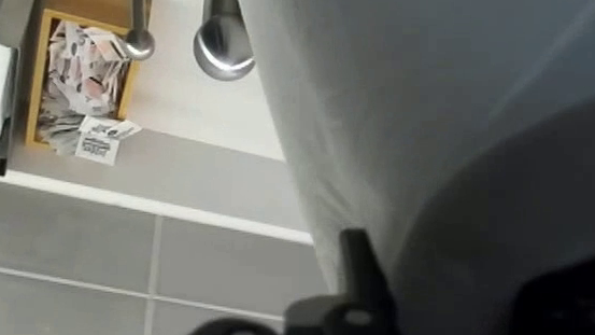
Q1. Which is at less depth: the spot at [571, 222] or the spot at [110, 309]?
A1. spot at [571, 222]

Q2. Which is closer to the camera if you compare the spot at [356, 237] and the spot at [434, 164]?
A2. spot at [434, 164]

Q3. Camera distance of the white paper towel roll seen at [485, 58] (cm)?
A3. 13.9

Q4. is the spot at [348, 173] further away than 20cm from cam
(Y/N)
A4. N

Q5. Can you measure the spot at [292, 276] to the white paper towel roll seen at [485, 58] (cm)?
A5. 70.6

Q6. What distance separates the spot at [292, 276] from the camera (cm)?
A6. 83.1

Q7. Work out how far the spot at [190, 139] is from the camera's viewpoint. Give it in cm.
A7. 87.3

